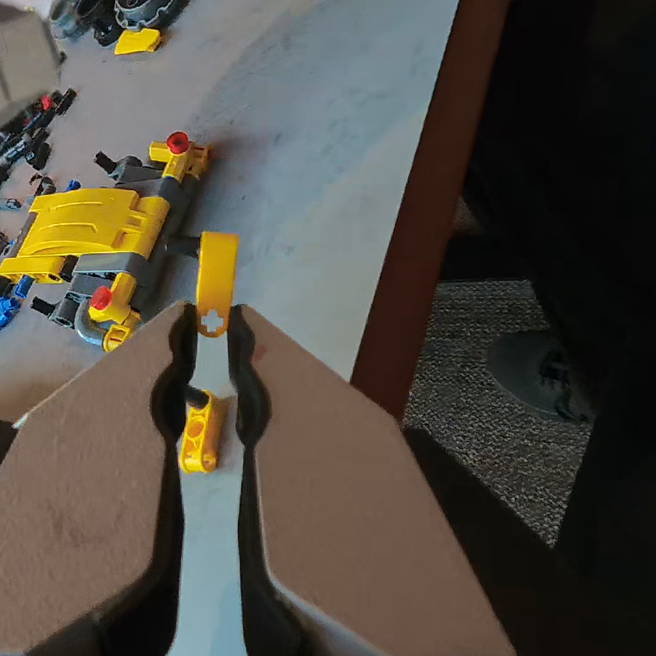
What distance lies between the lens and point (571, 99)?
310 mm

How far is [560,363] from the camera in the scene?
0.767 m

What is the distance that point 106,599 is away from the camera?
6.4cm

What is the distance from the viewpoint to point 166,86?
0.287 metres

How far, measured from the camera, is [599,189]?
295mm

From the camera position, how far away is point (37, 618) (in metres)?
0.061

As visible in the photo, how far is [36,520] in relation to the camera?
7.2cm

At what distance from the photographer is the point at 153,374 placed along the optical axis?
103 mm

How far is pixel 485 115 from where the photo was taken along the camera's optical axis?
344mm

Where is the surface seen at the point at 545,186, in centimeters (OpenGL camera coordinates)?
(9.5, 6.3, -31.7)

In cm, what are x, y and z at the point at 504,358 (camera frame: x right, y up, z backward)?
(21.4, -4.7, -85.4)

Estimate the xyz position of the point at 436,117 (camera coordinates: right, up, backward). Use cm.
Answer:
(2.9, 6.1, -19.7)
